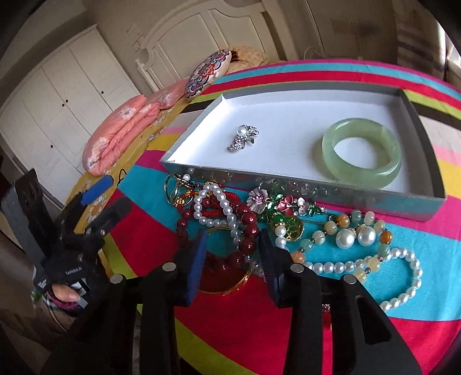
the silver pearl brooch breadth - 23 mm
the silver pearl brooch distance from viewpoint - 207 mm
